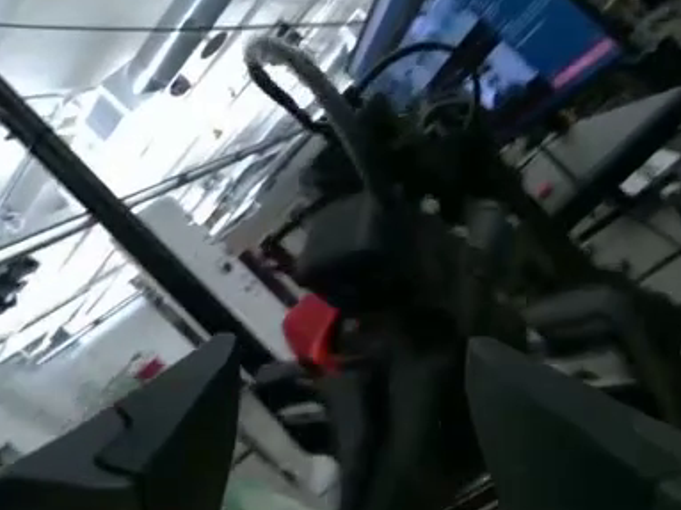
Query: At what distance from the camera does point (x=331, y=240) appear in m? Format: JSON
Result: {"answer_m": 0.244}
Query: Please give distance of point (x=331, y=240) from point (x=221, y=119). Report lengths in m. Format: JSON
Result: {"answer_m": 5.103}
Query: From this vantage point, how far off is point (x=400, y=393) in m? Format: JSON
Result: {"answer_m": 0.231}
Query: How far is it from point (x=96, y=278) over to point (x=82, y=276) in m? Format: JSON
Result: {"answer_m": 0.134}
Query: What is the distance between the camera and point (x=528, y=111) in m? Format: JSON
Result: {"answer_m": 1.162}
